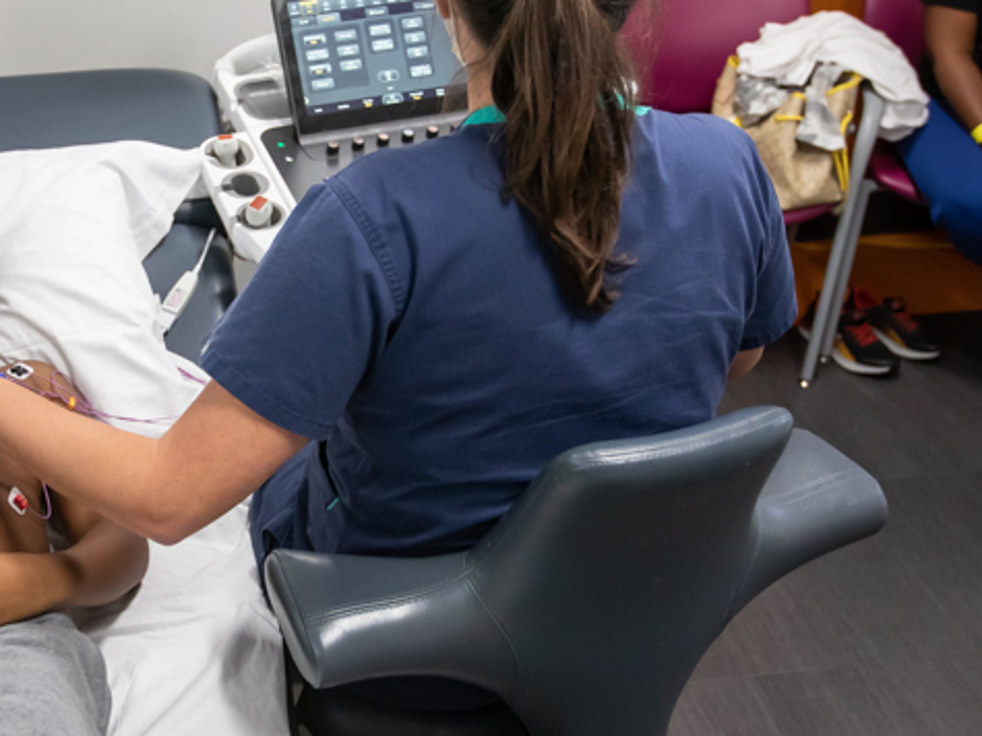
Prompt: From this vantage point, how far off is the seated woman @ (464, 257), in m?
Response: 1.32 metres, roughly.

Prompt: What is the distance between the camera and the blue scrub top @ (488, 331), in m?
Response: Around 1.33 metres.

